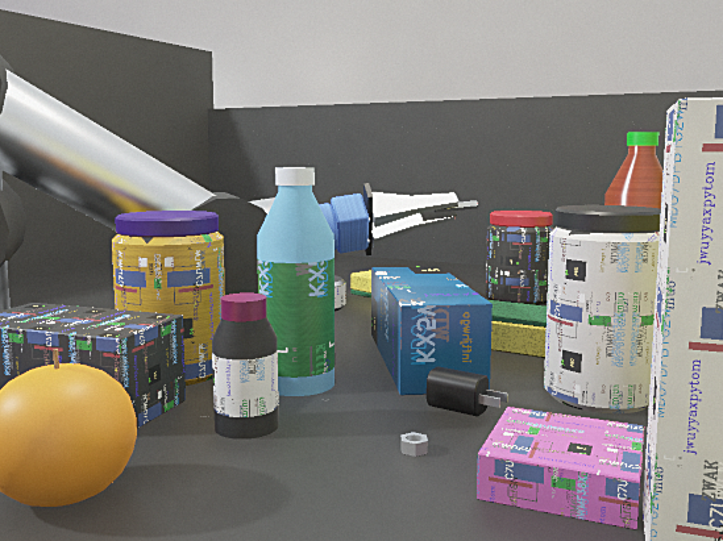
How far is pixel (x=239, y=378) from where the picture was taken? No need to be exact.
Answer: approx. 458 mm
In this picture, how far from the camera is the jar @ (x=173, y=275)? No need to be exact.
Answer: approx. 547 mm
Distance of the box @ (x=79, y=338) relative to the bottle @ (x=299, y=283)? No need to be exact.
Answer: approx. 157 mm
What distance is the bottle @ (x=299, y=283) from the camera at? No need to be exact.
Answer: approx. 533 mm
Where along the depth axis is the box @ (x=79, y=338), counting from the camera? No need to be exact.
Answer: approx. 467 mm
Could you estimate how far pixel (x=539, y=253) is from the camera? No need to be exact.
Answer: approx. 858 mm
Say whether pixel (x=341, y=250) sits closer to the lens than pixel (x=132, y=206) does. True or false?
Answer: false
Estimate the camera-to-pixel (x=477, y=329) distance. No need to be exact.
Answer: approx. 546 mm
